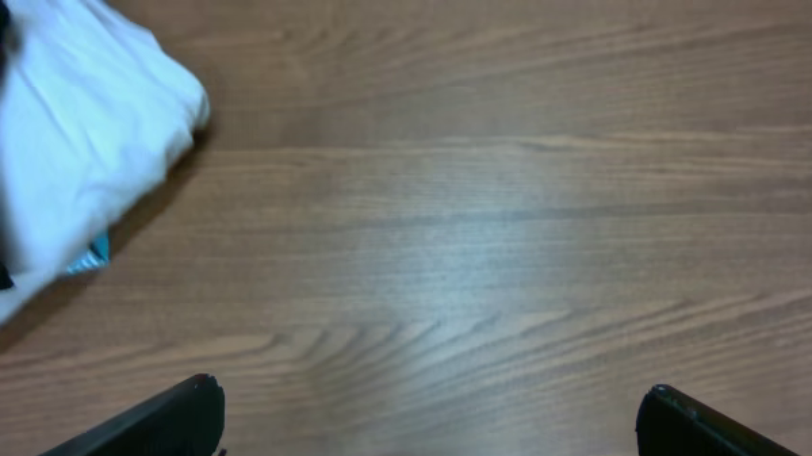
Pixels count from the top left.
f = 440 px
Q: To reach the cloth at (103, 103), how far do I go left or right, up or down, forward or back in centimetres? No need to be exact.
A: left: 22 cm; up: 3 cm; forward: 23 cm
